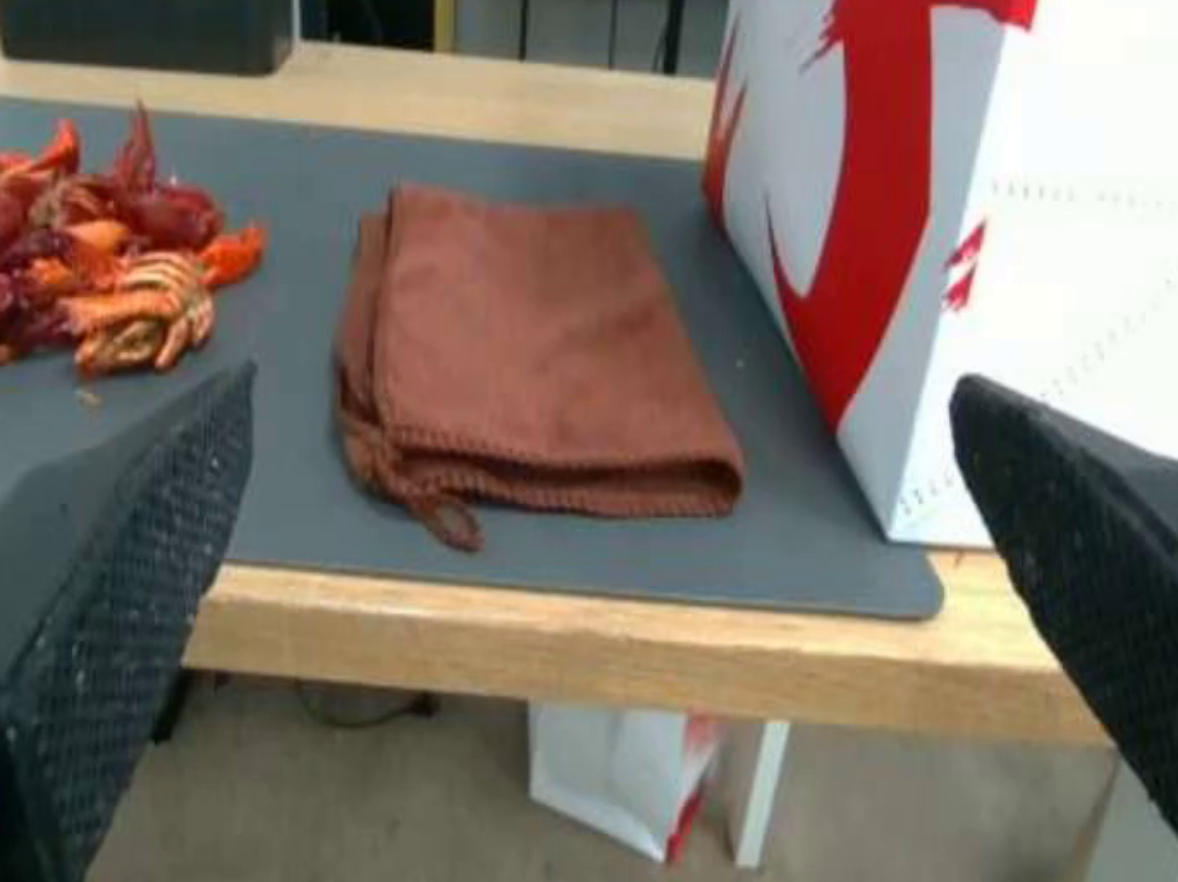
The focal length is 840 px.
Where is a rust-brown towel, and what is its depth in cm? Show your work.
Position in the image: (518, 367)
Endpoints: (337, 382), (684, 333)
Apparent size = √((684 − 337)² + (382 − 333)²) = 350 px
Real size ≈ 14.9 cm
Depth = focal length × real size / apparent size = 840 × 14.9 / 350 = 35.8 cm
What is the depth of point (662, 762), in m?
1.05
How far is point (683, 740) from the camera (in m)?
1.03
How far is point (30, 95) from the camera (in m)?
0.63
